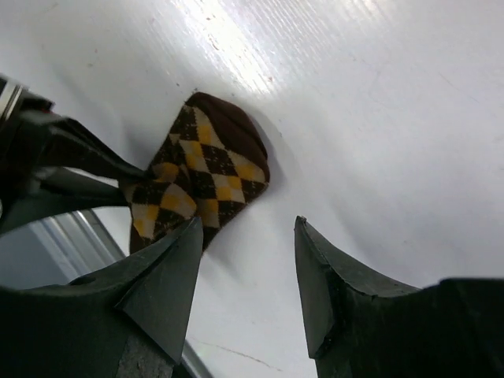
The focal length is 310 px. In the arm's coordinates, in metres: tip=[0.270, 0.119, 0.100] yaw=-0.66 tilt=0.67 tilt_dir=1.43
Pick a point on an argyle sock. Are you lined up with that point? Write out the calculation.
Argyle sock: pixel (209, 167)
Where the gripper would land if lowered straight down: (298, 178)
Offset right in the image ≈ -0.068 m
Offset up in the image ≈ 0.006 m
Image right, in the arm's axes = (cos(yaw), sin(yaw)) = (cos(-0.66), sin(-0.66)) = (0.790, -0.613)
Image up, in the arm's axes = (-sin(yaw), cos(yaw)) = (0.613, 0.790)
Move = offset right * image right + offset up * image up = -0.068 * (0.790, -0.613) + 0.006 * (0.613, 0.790) = (-0.050, 0.046) m
Target = tip + move = (0.270, 0.119) + (-0.050, 0.046) = (0.220, 0.165) m
Length of the move = sqrt((-0.050)^2 + 0.046^2) = 0.068 m
Lined up (within 0.02 m)? 0.068 >= 0.02, so no
